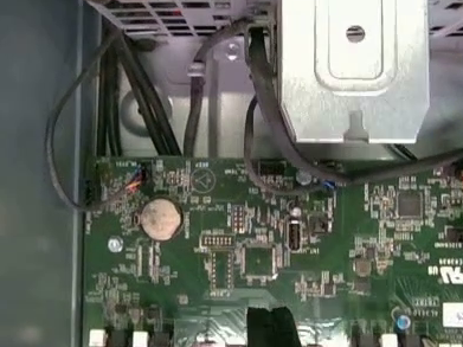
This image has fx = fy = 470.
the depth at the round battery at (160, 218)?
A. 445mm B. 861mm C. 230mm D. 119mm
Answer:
C
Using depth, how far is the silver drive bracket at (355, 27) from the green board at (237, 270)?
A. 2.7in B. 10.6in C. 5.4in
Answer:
C
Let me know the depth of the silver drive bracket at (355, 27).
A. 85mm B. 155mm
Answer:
B
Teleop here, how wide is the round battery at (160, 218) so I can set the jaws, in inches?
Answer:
0.8in
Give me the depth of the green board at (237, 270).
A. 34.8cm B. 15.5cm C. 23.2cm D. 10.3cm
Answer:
C
